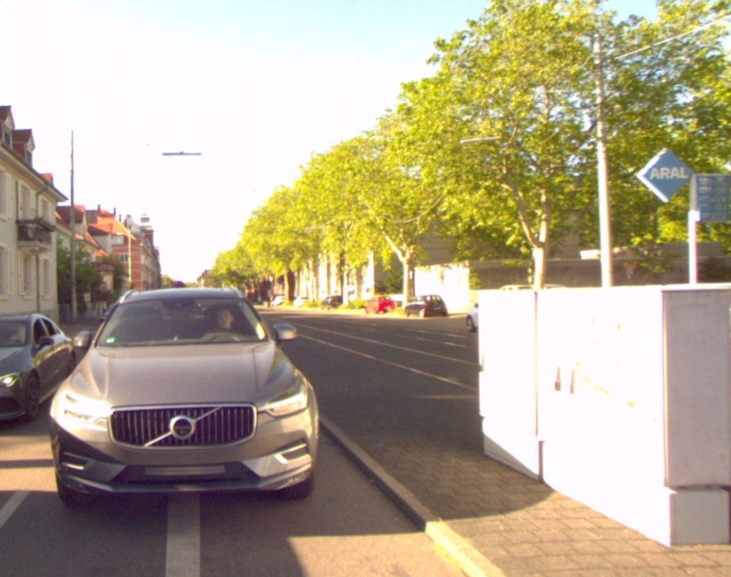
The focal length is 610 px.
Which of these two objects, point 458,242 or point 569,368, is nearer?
point 569,368

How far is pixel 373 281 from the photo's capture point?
72.4m

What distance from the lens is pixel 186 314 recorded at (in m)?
5.48

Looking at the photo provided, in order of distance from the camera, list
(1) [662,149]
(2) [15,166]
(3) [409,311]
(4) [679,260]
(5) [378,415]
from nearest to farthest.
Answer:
(5) [378,415] < (2) [15,166] < (1) [662,149] < (3) [409,311] < (4) [679,260]

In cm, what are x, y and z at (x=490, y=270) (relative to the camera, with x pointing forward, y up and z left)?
(4827, 125, -797)

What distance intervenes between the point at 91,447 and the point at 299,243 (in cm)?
6842

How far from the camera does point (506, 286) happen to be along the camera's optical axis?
43290 millimetres

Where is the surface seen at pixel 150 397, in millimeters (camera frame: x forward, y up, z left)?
(3870, -736, 1444)

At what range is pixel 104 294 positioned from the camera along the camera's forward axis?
170ft

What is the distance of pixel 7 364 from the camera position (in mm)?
6875

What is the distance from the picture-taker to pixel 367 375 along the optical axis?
11932 millimetres

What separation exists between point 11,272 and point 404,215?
93.1ft

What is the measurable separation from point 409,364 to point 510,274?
36.2 m

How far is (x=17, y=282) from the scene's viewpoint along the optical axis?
23.2 m

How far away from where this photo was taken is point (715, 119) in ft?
98.7

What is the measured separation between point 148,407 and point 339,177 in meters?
43.3

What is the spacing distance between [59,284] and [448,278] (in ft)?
99.7

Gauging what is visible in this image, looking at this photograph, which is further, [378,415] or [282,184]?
[282,184]

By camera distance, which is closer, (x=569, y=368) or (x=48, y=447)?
(x=48, y=447)

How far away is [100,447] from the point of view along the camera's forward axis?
341 cm

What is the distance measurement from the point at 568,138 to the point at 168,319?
107 feet

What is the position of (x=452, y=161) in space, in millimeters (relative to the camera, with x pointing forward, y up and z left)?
(33037, 6285, -3735)

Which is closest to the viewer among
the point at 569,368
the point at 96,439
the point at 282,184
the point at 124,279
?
the point at 96,439
